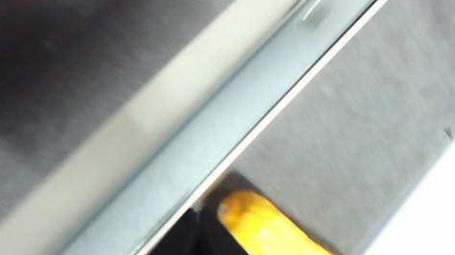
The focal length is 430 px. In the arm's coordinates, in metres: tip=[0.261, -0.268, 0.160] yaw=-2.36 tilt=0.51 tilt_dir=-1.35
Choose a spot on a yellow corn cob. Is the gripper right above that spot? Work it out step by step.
Yellow corn cob: pixel (285, 253)
Where the gripper would land: (142, 185)
Offset right in the picture ≈ 0.082 m
Offset up in the picture ≈ -0.042 m
Picture right, in the arm's axes = (cos(yaw), sin(yaw)) = (cos(-2.36), sin(-2.36)) = (-0.710, -0.704)
Picture up, in the arm's axes = (-sin(yaw), cos(yaw)) = (0.704, -0.710)
Move = offset right × picture right + offset up × picture up = 0.082 × (-0.710, -0.704) + (-0.042) × (0.704, -0.710) = (-0.088, -0.028) m
Target = tip + move = (0.261, -0.268) + (-0.088, -0.028) = (0.173, -0.296) m
Length of the move = √((-0.088)² + (-0.028)²) = 0.092 m
Lined up (within 0.02 m)? 0.092 ≥ 0.02, so no
